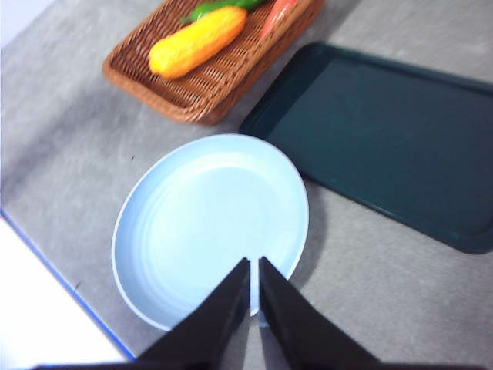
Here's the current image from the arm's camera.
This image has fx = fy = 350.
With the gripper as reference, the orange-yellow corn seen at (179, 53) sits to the left.
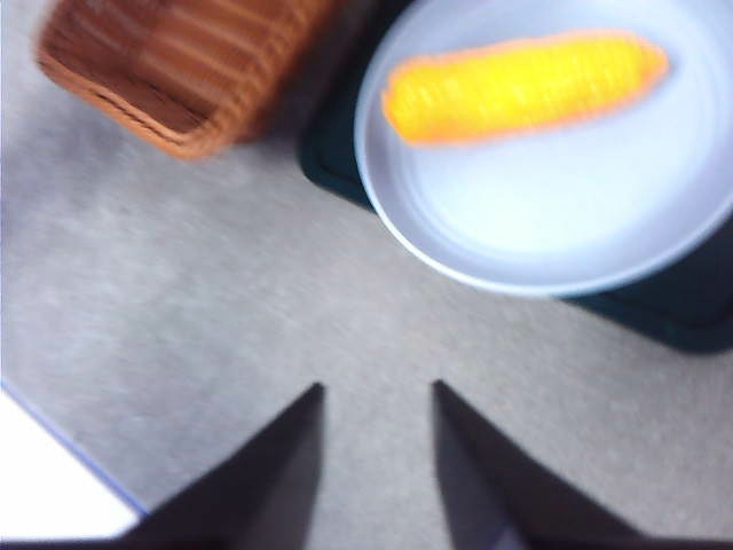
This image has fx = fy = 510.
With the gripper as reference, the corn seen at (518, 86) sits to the right.
